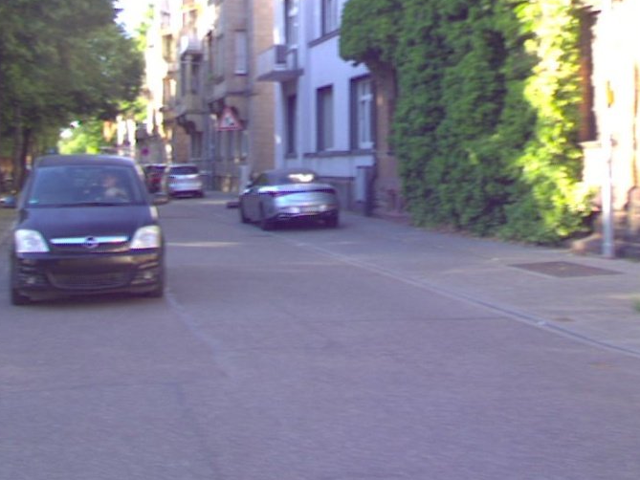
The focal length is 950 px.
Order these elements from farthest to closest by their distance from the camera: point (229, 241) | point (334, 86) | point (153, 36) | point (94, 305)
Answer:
point (153, 36) → point (334, 86) → point (229, 241) → point (94, 305)

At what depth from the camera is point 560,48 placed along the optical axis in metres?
15.5

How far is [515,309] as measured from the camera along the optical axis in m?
9.31

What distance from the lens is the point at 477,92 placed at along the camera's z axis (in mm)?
18097

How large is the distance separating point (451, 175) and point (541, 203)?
3405 mm

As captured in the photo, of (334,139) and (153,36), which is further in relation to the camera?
(153,36)

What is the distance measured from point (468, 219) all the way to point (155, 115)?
60.6m

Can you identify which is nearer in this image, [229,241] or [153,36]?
[229,241]

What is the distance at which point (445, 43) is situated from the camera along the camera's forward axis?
1945 cm

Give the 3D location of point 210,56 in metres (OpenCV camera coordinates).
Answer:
(-5.28, -8.63, 45.80)

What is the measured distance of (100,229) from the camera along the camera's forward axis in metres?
9.89

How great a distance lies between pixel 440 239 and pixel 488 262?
3499mm

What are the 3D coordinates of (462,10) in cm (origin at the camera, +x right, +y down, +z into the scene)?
(286, -448, 1886)

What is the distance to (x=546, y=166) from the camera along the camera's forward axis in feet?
51.0

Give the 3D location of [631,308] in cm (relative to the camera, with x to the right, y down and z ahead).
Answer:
(301, 64, 929)

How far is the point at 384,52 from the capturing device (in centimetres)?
2409

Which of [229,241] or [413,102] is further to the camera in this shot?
[413,102]

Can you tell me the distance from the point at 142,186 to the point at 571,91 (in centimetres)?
787

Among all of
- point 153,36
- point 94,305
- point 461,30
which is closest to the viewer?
point 94,305

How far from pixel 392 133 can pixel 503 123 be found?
541cm

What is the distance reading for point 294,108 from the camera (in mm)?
35577

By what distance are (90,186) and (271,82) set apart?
84.8 feet

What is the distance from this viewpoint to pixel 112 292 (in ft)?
33.1
